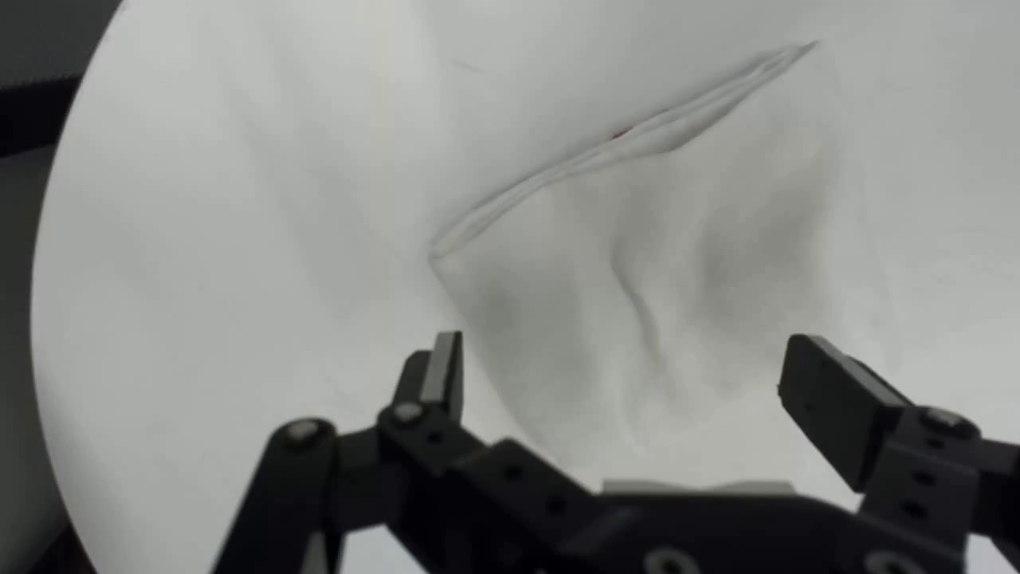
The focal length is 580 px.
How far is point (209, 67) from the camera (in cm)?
27.3
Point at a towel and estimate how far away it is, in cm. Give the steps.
Pixel: (635, 273)
Endpoints: (507, 406), (866, 217)
Size in pixels = sqrt((866 - 507)^2 + (406 - 217)^2) = 406 px
Actual size: about 20.1 cm
Depth = focal length * actual size / size in pixels = 580 * 20.1 / 406 = 28.7 cm
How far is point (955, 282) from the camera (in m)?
0.273
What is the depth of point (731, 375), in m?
0.304
